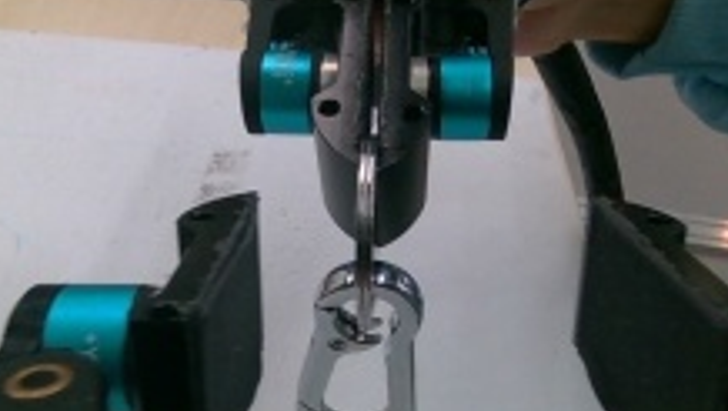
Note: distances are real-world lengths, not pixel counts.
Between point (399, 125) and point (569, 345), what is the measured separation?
264 mm

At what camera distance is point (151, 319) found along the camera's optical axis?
73 mm

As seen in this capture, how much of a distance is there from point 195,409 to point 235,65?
463 mm

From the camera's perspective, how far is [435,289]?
37.7 cm

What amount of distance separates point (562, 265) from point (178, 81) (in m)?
0.280

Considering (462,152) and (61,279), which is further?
(462,152)

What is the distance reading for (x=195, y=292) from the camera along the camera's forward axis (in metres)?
0.077

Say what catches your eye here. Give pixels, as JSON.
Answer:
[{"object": "thin metal ring", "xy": [365, 175]}, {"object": "silver carabiner", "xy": [362, 369]}]

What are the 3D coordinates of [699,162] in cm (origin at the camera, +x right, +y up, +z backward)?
(73.1, 9.5, -159.2)

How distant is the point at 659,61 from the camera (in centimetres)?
26.6

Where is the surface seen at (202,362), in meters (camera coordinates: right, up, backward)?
(-0.017, -0.016, -0.075)

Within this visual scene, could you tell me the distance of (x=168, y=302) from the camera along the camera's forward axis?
0.248 feet

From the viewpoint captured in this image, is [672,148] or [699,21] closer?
[699,21]

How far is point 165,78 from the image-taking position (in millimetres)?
496

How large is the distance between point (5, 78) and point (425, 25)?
421 millimetres

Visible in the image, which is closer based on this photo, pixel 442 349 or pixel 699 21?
pixel 699 21

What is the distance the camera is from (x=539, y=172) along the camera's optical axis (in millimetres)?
460

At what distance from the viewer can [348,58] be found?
0.440 ft
